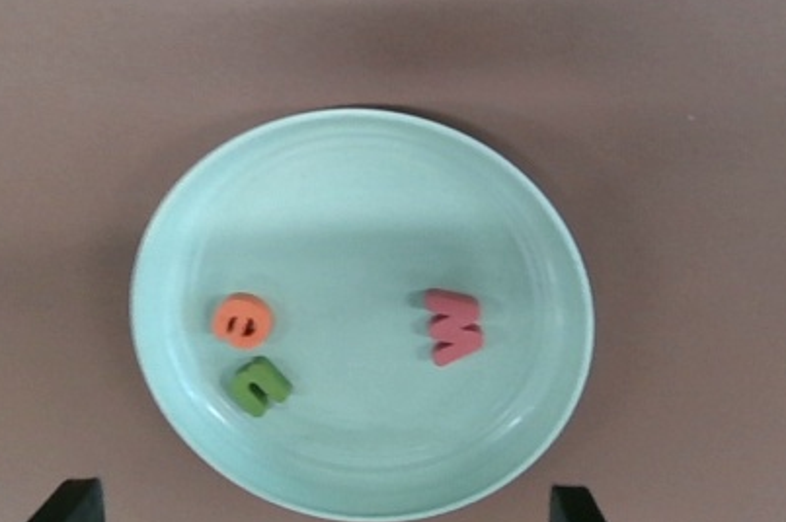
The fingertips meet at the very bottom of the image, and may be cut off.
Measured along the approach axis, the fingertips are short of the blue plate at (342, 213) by 7 in.
